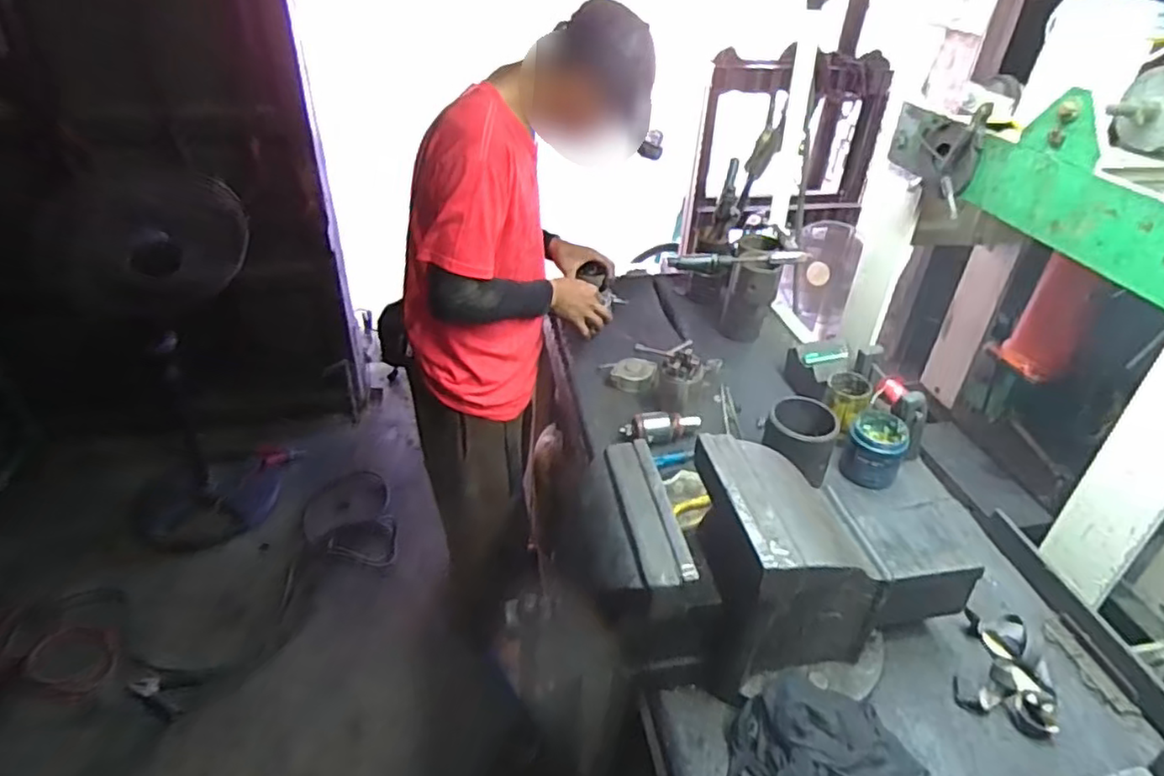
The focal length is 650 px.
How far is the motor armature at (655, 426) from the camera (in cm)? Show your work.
Edge pixels: (619, 428), (700, 428)
Actual size ≈ 14.6 cm
Apparent size = 700 - 619 = 81 px
Depth = focal length · actual size / apparent size = 650 · 14.6 / 81 = 117.2 cm
